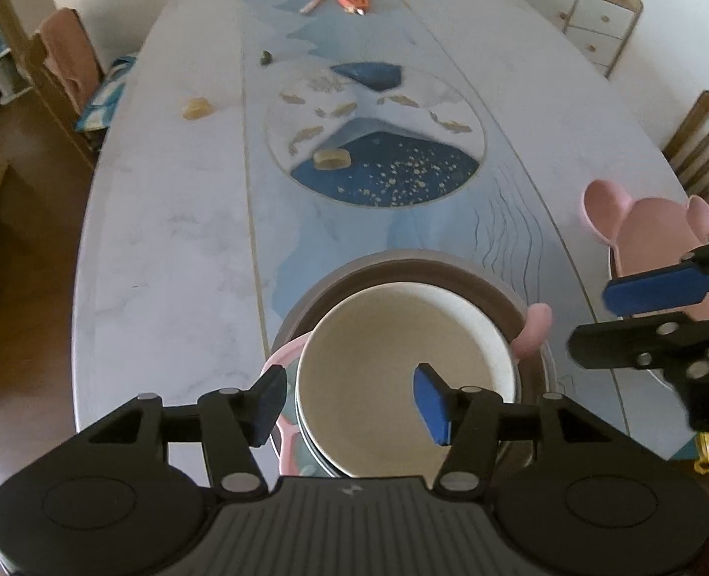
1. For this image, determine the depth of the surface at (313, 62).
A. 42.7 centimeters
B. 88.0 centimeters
A
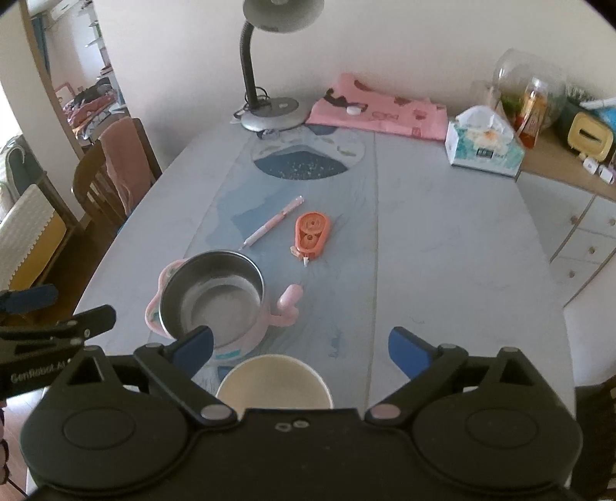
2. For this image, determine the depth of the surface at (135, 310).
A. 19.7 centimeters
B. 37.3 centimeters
B
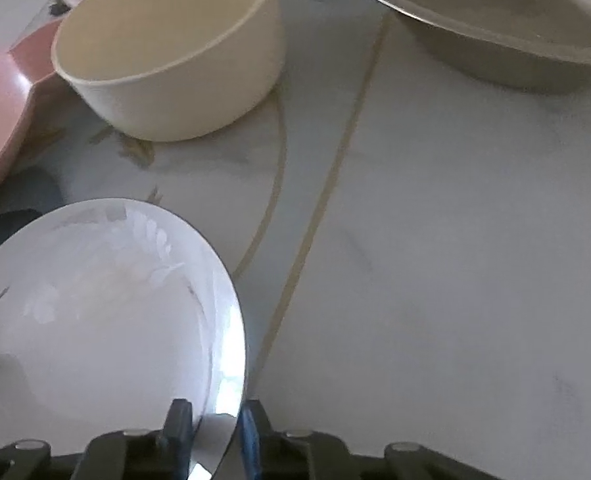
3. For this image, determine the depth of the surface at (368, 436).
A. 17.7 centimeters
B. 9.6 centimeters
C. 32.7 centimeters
A
